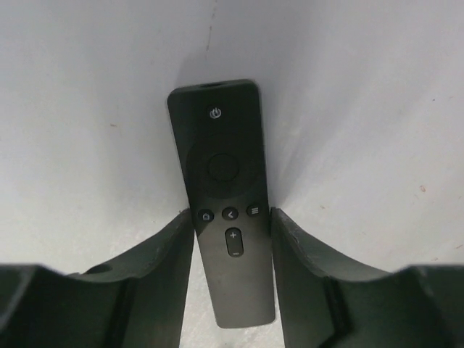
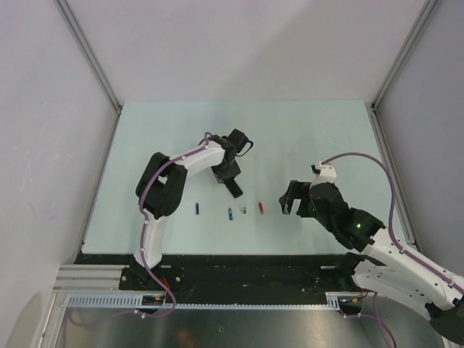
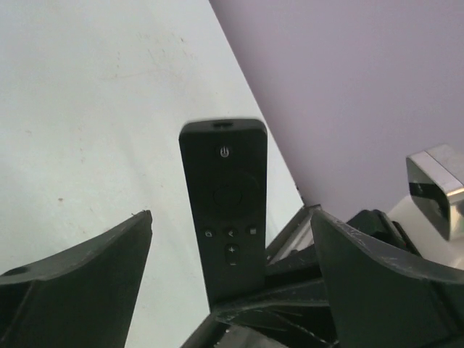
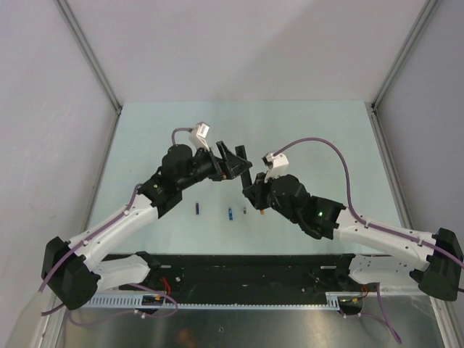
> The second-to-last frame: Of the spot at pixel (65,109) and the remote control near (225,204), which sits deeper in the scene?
The spot at pixel (65,109).
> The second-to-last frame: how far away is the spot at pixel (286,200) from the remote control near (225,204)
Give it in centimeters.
57.5 cm.
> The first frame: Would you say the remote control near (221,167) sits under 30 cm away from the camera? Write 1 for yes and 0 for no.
1
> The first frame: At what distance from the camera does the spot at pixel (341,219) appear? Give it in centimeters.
15.9 cm.
